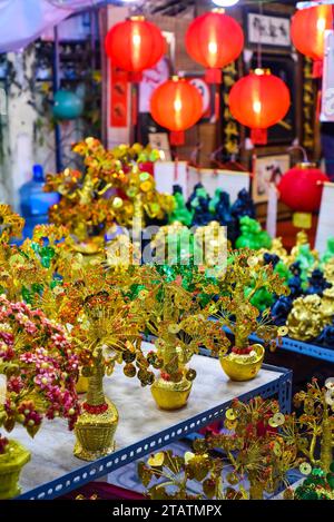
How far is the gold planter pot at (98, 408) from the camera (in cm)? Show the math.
Edges: (99, 355), (84, 460)
True span ≈ 27.6 cm
Span in the image = √((99 - 84)² + (460 - 355)²) = 106 px
Focal length ≈ 760 px
Depth = focal length × true span / span in the image = 760 × 27.6 / 106 = 197.9 cm
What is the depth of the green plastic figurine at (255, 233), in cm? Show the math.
Edges: (235, 241), (272, 241)
True span ≈ 21.1 cm
Span in the image = 272 - 235 = 37 px
Depth = focal length × true span / span in the image = 760 × 21.1 / 37 = 433.4 cm
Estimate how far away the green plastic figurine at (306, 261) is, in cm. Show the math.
Edges: (298, 247), (308, 282)
True span ≈ 18.7 cm
Span in the image = √((308 - 298)² + (282 - 247)²) = 36 px
Depth = focal length × true span / span in the image = 760 × 18.7 / 36 = 394.8 cm
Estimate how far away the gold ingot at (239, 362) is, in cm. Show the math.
Edges: (220, 365), (264, 351)
True span ≈ 15.1 cm
Span in the image = √((264 - 220)² + (365 - 351)²) = 46 px
Depth = focal length × true span / span in the image = 760 × 15.1 / 46 = 249.5 cm
